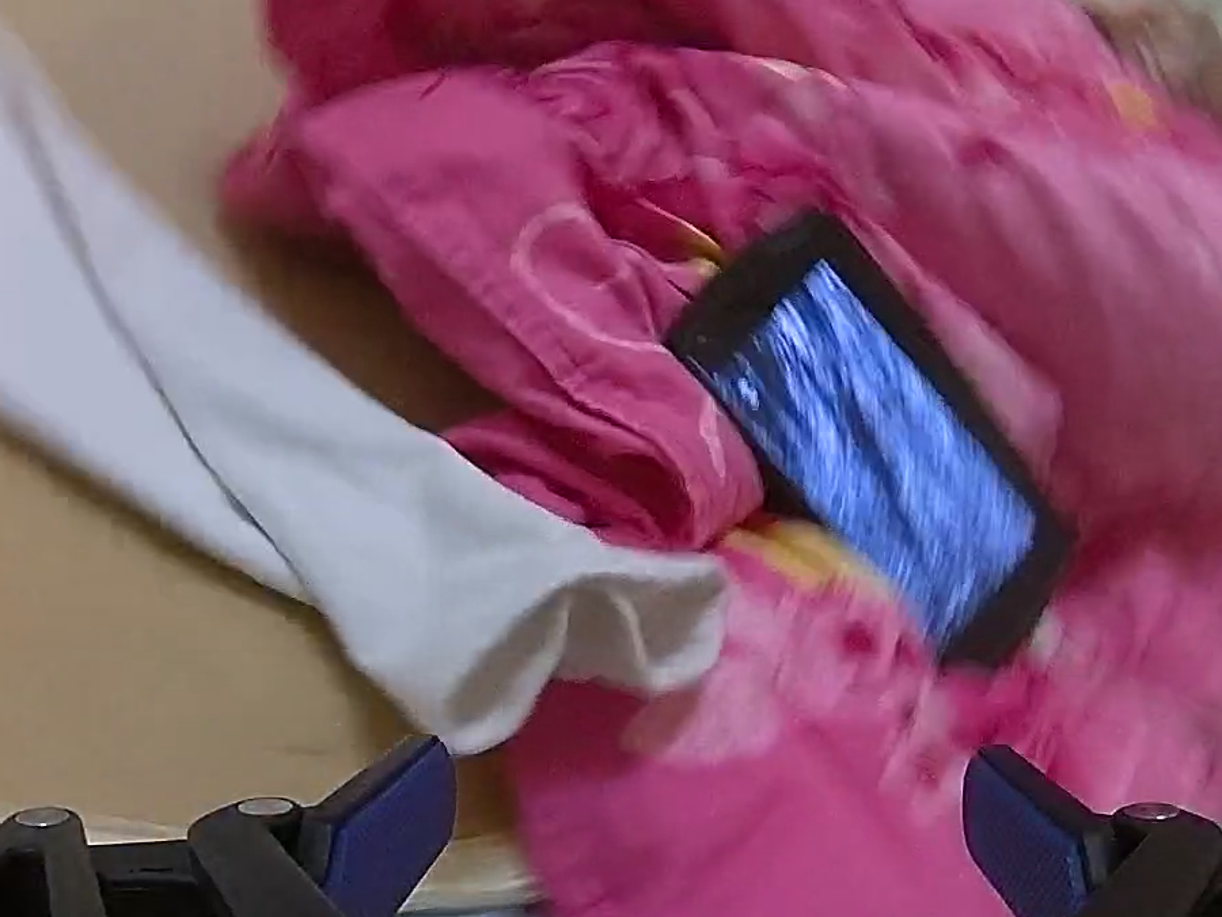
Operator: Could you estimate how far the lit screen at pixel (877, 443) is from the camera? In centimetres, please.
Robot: about 31.7 cm
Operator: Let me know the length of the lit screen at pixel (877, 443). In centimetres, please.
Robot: about 11.6 cm
